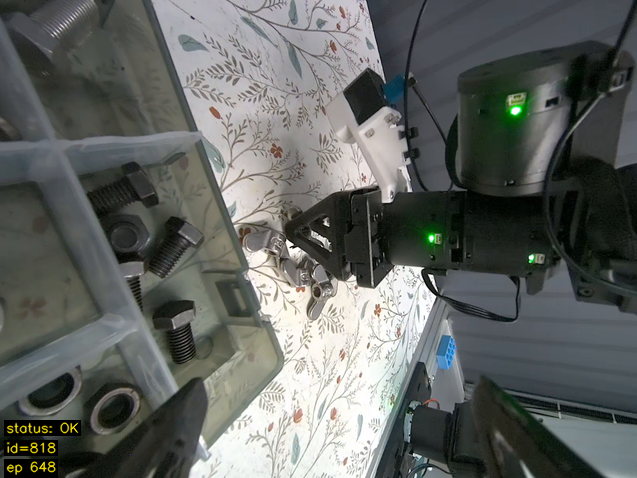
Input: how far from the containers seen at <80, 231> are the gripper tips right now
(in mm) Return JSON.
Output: {"estimate_mm": 127}
